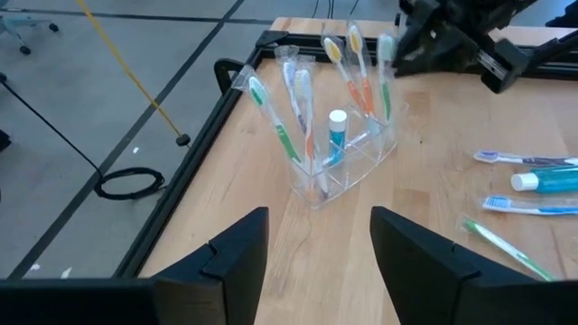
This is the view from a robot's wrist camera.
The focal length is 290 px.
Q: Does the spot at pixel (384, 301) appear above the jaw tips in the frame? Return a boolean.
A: False.
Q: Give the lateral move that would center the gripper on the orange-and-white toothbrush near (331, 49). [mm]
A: 40 millimeters to the right.
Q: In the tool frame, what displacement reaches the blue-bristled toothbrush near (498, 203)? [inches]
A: 10.0 inches to the right; 4.6 inches down; 9.2 inches forward.
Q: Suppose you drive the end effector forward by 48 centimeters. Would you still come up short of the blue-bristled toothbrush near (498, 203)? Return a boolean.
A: False
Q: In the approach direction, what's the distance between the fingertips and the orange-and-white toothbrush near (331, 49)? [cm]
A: About 29.7 centimeters.
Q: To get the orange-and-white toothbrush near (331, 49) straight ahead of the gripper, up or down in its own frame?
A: Up.
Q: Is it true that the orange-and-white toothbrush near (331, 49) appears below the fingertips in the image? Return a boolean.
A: False.
